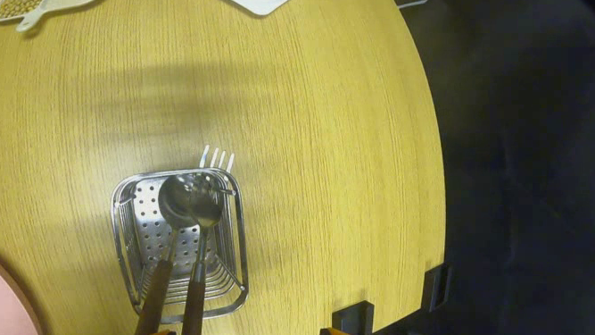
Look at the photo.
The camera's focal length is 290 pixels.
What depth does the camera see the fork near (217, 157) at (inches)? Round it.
Estimated at 11in.
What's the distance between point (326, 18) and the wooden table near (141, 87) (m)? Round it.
Approximately 0.27m.
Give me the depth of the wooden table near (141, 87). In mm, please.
248mm or so.
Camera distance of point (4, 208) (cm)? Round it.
About 17cm from the camera.
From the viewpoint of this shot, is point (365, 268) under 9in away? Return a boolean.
False
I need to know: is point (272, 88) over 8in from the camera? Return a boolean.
True
